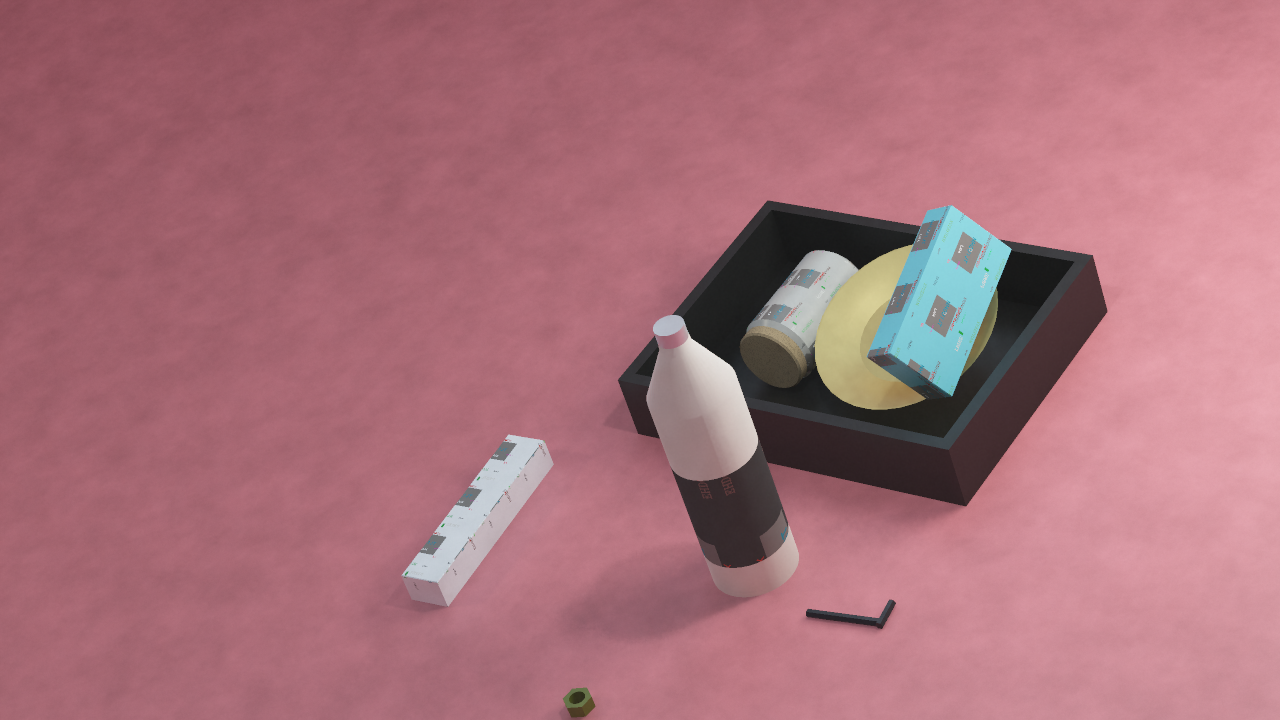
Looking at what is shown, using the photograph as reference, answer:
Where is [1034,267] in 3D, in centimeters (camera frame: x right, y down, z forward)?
(40.2, -9.4, 358.8)

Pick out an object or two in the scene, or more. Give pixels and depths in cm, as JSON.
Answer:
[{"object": "box", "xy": [939, 303], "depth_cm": 346.0}, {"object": "hex key", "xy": [854, 618], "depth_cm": 333.8}]

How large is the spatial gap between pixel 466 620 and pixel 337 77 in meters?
1.073

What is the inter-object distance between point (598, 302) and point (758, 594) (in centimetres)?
55.2

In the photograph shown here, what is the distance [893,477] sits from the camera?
11.352ft

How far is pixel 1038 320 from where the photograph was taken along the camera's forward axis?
3.492 m

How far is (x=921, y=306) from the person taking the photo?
3.448 meters

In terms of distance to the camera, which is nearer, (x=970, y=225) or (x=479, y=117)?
(x=970, y=225)

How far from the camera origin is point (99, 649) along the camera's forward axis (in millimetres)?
3639

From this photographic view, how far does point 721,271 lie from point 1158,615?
0.694 m

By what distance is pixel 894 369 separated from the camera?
3.452 meters

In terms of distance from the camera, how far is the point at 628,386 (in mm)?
3609

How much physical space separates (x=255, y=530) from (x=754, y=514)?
62.9cm

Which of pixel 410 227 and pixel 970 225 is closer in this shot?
pixel 970 225

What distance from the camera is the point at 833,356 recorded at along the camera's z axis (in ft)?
11.769

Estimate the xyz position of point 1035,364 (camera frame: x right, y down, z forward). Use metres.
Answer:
(0.392, 0.004, 3.489)

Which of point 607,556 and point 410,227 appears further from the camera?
point 410,227

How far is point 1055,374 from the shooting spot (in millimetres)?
3526
